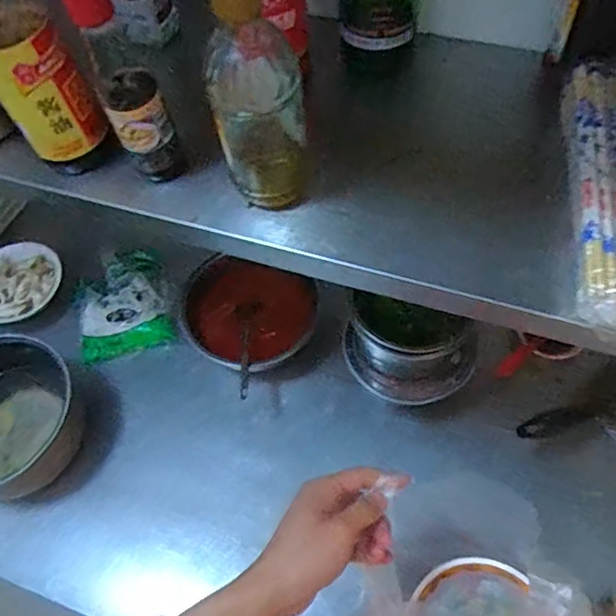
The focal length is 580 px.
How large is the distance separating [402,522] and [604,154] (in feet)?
1.623

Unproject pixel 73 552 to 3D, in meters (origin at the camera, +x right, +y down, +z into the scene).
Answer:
(-0.295, 0.308, 0.738)

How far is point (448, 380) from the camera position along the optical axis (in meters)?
0.732

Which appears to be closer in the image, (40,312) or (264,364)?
(264,364)

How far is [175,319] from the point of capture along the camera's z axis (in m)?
0.868

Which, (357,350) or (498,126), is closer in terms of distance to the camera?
(498,126)

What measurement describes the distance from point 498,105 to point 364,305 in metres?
0.283

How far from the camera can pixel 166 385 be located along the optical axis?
2.756 ft

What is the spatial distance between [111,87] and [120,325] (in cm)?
47.6

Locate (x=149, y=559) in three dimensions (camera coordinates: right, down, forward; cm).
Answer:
(-20.1, 31.9, 74.1)

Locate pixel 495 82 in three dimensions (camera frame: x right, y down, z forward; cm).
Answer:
(19.4, -23.3, 59.8)

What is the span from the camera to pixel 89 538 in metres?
0.744

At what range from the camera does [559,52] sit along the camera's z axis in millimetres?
497

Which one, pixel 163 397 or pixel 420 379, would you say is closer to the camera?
pixel 420 379

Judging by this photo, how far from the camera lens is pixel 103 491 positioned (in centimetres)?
77.1

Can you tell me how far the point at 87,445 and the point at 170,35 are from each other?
528 millimetres

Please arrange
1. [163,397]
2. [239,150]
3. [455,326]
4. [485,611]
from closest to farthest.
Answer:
[239,150] < [485,611] < [455,326] < [163,397]

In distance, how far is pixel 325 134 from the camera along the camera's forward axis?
58.9 cm

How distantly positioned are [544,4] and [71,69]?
0.439 metres

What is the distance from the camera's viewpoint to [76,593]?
2.376ft

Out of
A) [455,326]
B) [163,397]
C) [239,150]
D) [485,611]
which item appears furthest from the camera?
[163,397]

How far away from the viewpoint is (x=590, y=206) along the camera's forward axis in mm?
410

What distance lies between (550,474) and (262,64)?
24.87 inches
